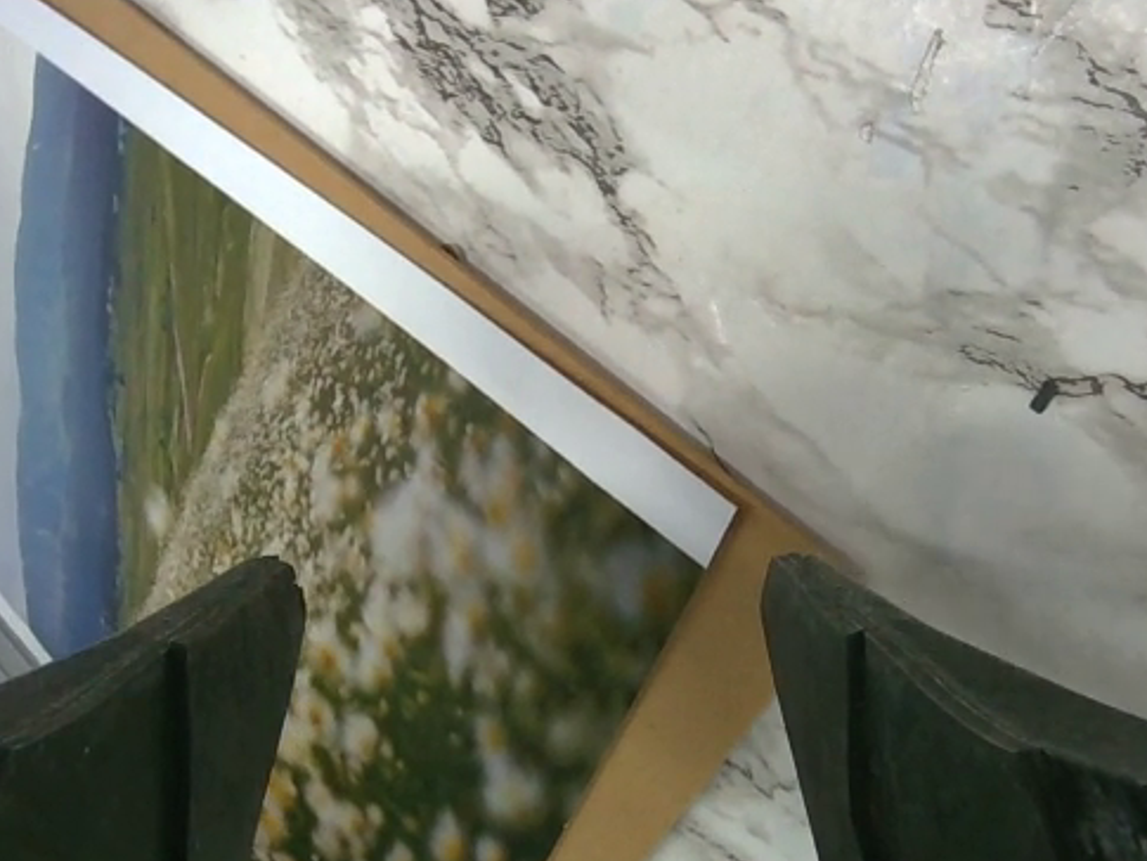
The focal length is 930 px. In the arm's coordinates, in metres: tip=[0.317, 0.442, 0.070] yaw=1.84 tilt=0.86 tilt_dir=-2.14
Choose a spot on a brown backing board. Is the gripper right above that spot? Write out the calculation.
Brown backing board: pixel (708, 689)
Going straight down, the gripper lands at: (681, 505)
Gap right in the picture ~ 0.006 m
Gap up in the picture ~ -0.040 m
Picture right, in the arm's axes = (cos(yaw), sin(yaw)) = (cos(1.84), sin(1.84)) = (-0.266, 0.964)
Picture up, in the arm's axes = (-sin(yaw), cos(yaw)) = (-0.964, -0.266)
Move = gap right * picture right + gap up * picture up = 0.006 * (-0.266, 0.964) + (-0.040) * (-0.964, -0.266) = (0.037, 0.016) m
Target = tip + move = (0.317, 0.442) + (0.037, 0.016) = (0.354, 0.458) m
Distance to move = sqrt(0.037**2 + 0.016**2) = 0.040 m
Lined up (within 0.02 m)? 0.040 >= 0.02, so no
